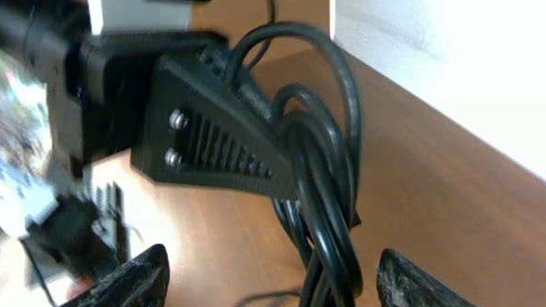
Query: From where this photo was taken, how far away is the surface at [232, 19] in inches?
Result: 35.5
Query: How far into the scene is the surface at [413, 101], counting from the camera in inches?
Result: 29.7
Query: Of the surface at [136, 294] and the surface at [341, 220], which sits deeper in the scene?
Result: surface at [341, 220]
Query: Out of the surface at [316, 127] and the surface at [481, 84], which is closer in?
Result: surface at [316, 127]
